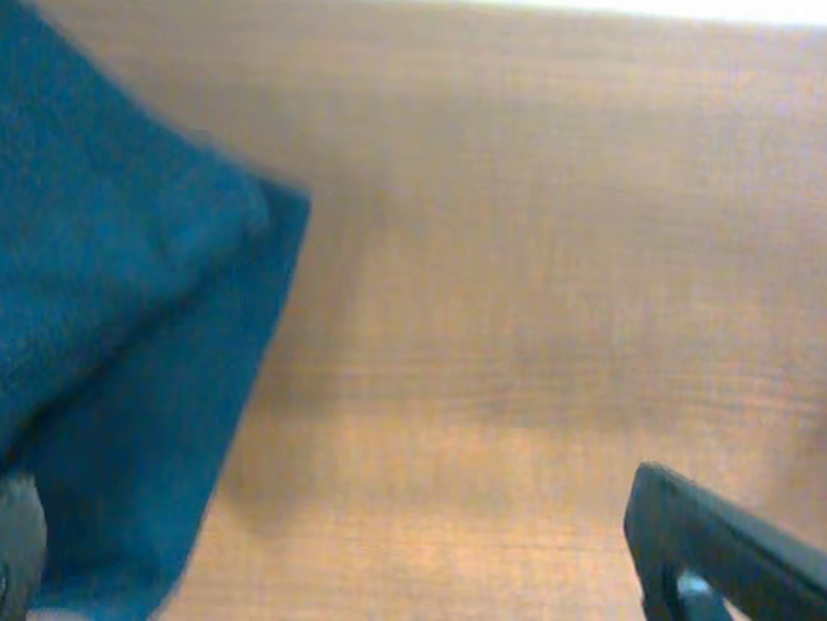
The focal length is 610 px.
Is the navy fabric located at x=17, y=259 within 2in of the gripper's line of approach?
no
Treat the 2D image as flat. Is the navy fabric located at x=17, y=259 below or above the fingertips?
above
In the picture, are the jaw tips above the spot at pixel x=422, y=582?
yes
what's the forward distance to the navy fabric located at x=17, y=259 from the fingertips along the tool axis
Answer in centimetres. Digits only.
12.2
